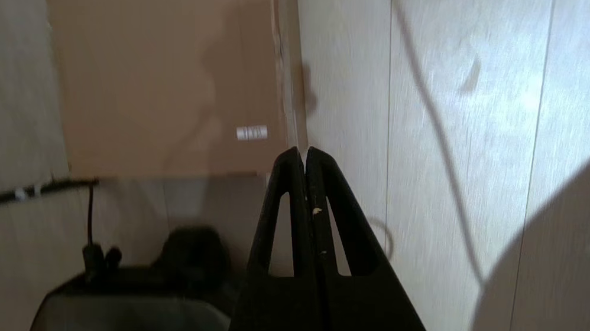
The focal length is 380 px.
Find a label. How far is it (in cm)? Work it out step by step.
Pixel: (251, 132)
Edges: (236, 134), (267, 131)
Apparent size = √((267 - 236)² + (134 - 131)²) = 31 px
True size ≈ 4.2 cm
Distance from the camera = focal length × true size / apparent size = 380 × 4.2 / 31 = 51.5 cm
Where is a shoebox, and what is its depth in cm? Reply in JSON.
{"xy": [159, 65], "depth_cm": 50.9}
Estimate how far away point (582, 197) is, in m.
0.56
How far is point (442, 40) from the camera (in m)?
0.55
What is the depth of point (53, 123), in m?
0.75
